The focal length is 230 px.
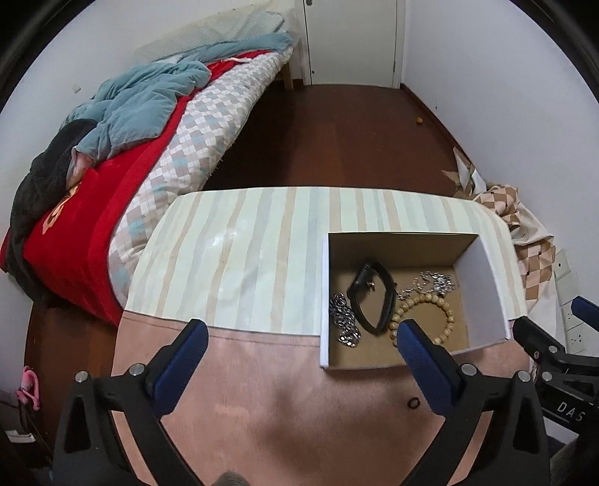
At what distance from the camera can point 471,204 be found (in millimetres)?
296

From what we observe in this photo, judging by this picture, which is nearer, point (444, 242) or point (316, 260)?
point (444, 242)

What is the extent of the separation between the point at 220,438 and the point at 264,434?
1.96 inches

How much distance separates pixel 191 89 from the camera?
1.798ft

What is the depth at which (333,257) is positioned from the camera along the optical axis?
239mm

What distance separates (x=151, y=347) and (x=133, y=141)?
19.59 inches

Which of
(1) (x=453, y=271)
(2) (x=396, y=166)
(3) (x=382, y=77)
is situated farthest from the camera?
(3) (x=382, y=77)

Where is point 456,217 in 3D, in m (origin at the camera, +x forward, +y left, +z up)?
(0.287, -0.233, 0.054)

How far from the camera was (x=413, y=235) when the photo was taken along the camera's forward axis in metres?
0.202

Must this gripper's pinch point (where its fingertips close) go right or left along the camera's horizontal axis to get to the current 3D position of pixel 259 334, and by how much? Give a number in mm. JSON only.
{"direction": "left", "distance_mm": 45}

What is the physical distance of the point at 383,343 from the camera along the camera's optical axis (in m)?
0.215

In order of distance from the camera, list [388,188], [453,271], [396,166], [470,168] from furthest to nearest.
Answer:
[396,166] → [388,188] → [470,168] → [453,271]

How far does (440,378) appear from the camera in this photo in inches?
2.43

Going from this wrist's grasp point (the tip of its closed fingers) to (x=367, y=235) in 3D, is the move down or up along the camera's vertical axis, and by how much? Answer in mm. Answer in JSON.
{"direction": "up", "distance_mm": 51}

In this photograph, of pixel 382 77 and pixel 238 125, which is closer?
pixel 238 125

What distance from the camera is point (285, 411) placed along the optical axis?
189mm

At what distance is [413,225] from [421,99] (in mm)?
1749

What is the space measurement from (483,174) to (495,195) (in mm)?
495

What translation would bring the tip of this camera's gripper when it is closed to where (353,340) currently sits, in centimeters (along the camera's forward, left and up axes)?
(8.8, -5.4, -5.4)

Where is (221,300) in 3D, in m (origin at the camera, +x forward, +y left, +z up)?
(0.255, 0.094, -0.055)

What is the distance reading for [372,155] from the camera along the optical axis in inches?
41.84

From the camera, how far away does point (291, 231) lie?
29.8 cm

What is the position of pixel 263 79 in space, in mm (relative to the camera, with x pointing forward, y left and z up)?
(799, 168, 779)

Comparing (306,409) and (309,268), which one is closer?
(306,409)

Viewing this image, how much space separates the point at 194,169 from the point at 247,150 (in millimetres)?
835

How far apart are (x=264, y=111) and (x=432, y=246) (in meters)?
1.630

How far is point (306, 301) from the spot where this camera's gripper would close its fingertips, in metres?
0.119
